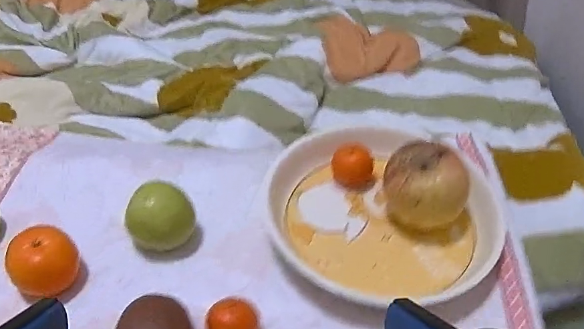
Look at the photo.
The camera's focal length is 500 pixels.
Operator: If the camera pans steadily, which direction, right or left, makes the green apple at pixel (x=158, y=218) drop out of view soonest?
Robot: right
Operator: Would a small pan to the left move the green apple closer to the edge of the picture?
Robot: no
